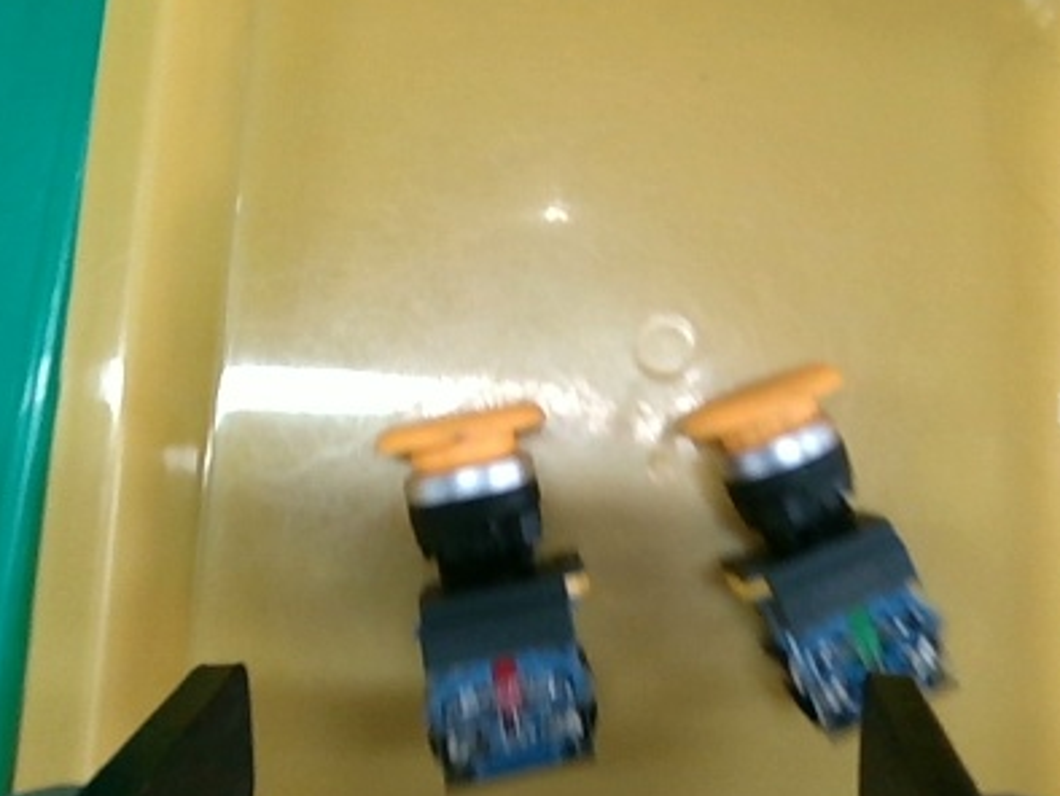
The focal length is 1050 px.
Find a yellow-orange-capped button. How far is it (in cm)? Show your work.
Position in the image: (743, 420)
Edges: (697, 440), (840, 378)
Span in the image = sqrt((840 - 697)^2 + (440 - 378)^2) = 156 px
Real span: about 3.6 cm
Depth = focal length * real span / span in the image = 1050 * 3.6 / 156 = 24.2 cm
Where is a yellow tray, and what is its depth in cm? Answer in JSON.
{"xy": [601, 98], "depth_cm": 27.2}
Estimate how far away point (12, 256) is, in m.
0.25
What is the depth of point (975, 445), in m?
0.27
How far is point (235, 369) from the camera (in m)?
0.25
